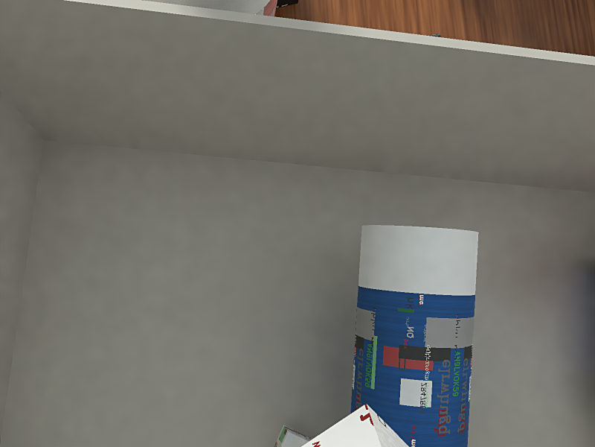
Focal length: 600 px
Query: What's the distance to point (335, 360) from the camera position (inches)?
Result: 18.4 inches
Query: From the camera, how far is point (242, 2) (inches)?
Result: 12.8 inches
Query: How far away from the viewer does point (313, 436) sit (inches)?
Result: 18.0 inches
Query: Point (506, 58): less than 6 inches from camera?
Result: no
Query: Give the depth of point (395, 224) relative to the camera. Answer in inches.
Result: 19.5 inches
